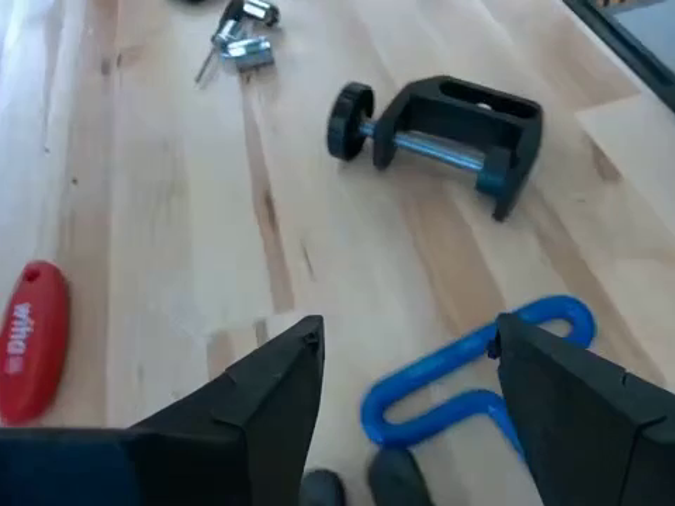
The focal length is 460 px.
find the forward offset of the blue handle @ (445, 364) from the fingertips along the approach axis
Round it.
approx. 6 centimeters
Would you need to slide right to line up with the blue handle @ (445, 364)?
yes
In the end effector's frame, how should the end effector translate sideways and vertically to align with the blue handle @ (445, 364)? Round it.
right 2 centimeters, down 5 centimeters
